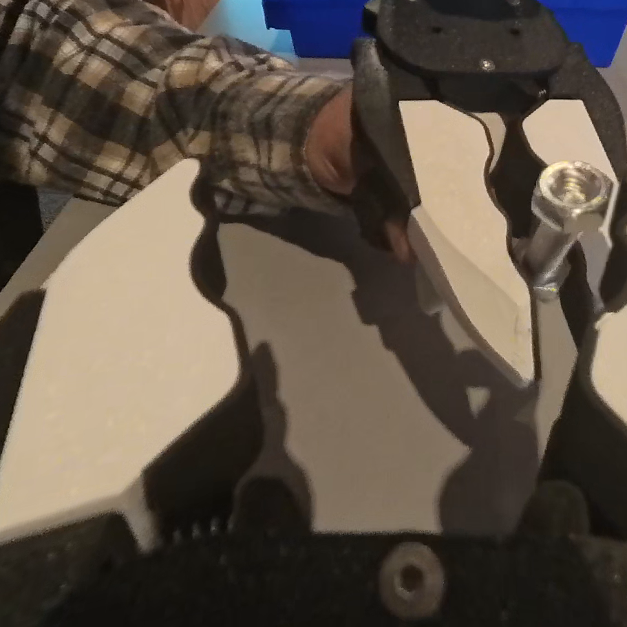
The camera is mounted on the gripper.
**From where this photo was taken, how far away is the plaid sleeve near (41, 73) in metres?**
0.337

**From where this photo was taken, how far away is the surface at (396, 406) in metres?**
0.246

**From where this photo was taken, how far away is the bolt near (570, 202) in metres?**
0.120

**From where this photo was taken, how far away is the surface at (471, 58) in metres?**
0.171

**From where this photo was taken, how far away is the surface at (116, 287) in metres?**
0.094

